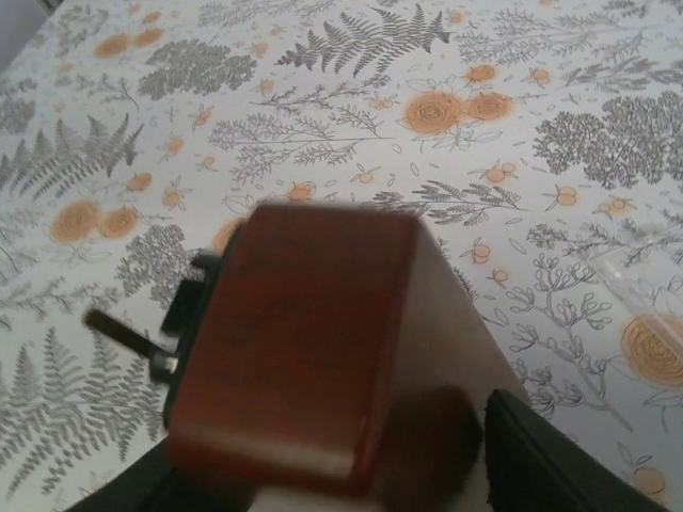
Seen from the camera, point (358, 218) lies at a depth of 7cm.
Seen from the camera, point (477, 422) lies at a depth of 10cm.
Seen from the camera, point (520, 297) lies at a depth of 26cm.
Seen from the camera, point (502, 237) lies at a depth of 28cm.
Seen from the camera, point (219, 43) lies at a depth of 46cm.
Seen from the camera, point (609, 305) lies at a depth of 24cm.
